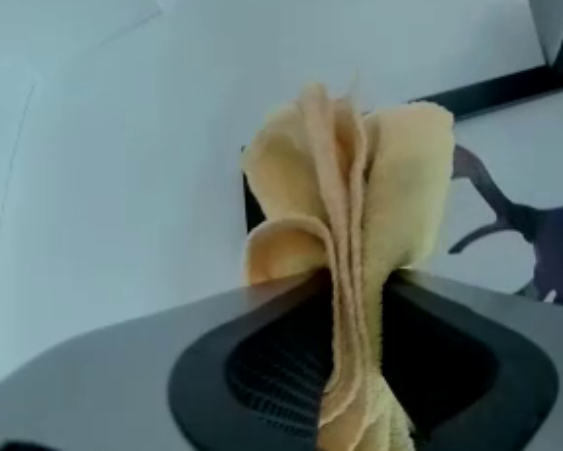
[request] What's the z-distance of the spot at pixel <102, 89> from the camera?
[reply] 23 centimeters.
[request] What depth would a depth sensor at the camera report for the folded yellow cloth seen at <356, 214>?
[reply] 10 centimeters.
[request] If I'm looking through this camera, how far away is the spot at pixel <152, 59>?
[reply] 21 centimeters.
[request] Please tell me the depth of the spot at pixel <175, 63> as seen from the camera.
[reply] 19 centimeters.
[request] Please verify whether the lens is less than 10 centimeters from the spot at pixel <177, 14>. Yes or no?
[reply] No.
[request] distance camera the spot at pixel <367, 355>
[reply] 11 centimeters.
